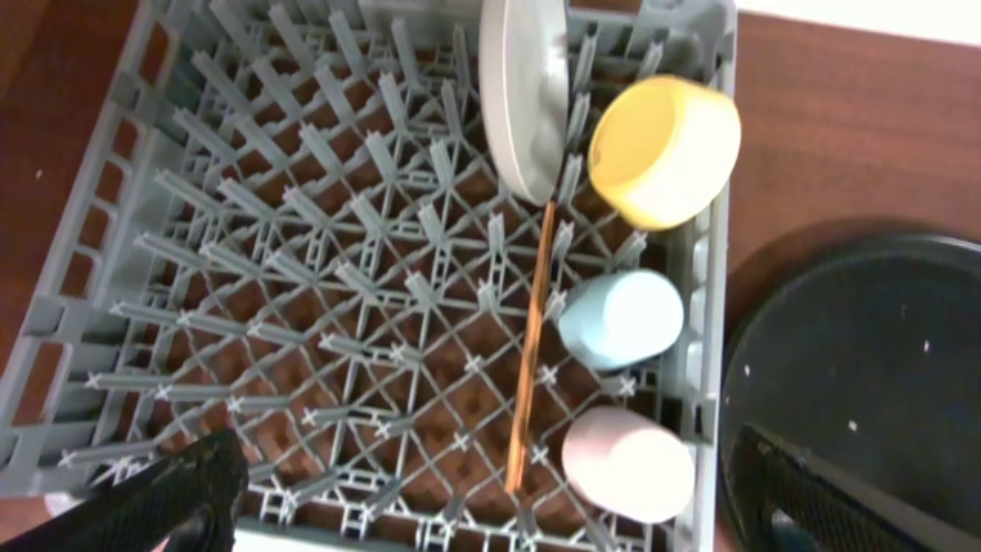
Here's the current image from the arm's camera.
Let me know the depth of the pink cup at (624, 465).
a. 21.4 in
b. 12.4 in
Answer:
b
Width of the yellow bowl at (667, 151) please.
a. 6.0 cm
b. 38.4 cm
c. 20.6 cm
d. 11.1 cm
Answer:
d
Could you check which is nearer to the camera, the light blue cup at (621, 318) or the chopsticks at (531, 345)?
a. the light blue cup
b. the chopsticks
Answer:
a
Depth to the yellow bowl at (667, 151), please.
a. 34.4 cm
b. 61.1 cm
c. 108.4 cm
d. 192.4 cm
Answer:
a
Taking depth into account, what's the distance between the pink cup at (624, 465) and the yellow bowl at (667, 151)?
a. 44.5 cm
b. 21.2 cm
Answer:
b
